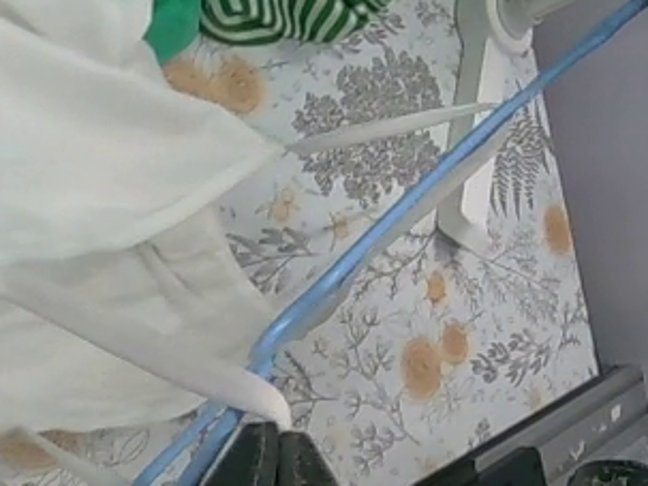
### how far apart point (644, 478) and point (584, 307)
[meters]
0.276 meters.

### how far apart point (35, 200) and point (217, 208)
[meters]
0.127 meters.

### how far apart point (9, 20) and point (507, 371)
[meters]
0.412 meters.

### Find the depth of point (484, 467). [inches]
21.7 inches.

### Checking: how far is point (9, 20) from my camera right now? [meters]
0.306 meters.

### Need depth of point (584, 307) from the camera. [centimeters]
69.2 centimeters.

